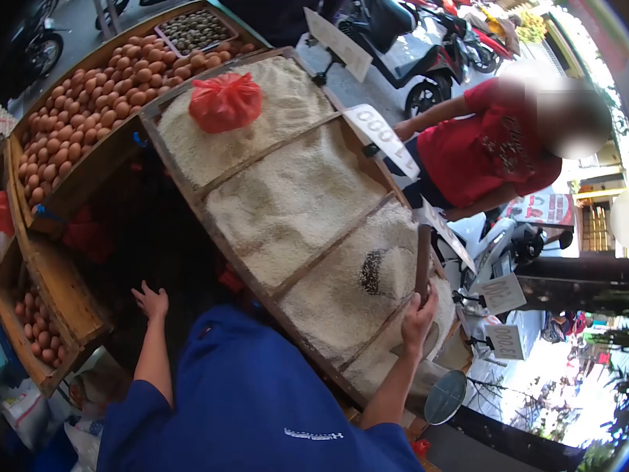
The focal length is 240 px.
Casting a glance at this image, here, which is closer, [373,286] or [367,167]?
[373,286]

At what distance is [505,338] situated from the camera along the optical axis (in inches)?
24.29

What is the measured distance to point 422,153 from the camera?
90.9cm

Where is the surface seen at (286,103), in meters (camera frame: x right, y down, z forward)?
(-0.079, -0.373, 0.604)

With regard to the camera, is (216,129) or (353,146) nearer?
(216,129)

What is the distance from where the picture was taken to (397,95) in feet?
6.464

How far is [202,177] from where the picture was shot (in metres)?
0.508

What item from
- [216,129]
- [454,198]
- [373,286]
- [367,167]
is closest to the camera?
[216,129]

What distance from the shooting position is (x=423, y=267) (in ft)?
1.618

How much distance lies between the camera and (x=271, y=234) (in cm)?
61.7

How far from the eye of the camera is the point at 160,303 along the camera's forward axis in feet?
1.634

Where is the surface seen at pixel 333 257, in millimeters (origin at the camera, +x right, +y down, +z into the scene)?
(48, 56, 625)

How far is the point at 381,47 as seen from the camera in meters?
1.417

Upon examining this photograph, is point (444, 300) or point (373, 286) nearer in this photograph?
point (373, 286)

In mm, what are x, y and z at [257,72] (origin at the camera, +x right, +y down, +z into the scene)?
(-166, -479, 572)

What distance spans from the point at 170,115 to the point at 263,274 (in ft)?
1.588

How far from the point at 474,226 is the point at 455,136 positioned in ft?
2.039

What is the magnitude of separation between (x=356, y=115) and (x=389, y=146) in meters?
0.103

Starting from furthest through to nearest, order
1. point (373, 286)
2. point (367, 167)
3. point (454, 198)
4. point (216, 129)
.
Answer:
1. point (454, 198)
2. point (367, 167)
3. point (373, 286)
4. point (216, 129)

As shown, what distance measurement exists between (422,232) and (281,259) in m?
0.351

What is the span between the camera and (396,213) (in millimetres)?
700

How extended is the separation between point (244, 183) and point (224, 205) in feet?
0.251

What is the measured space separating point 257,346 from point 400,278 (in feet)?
1.249
